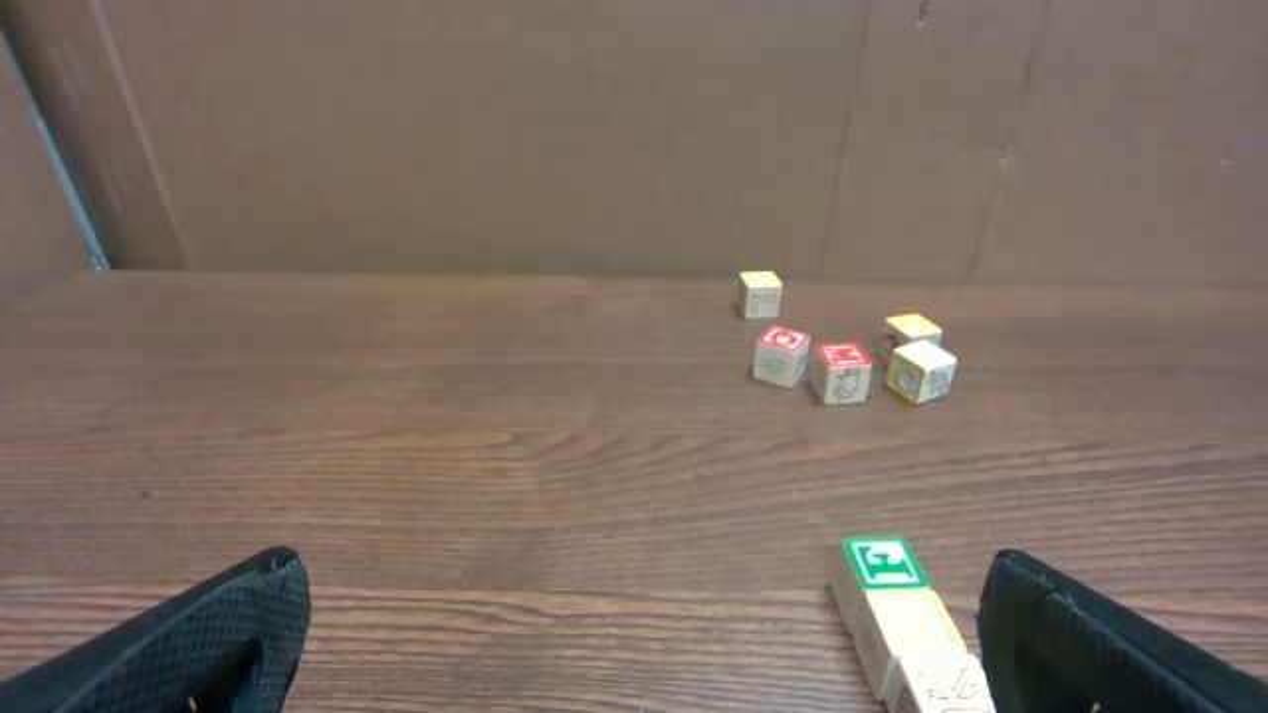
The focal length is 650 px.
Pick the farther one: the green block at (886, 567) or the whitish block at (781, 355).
The whitish block

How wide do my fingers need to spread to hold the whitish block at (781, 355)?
About 35 millimetres

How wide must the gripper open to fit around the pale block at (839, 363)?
About 38 millimetres

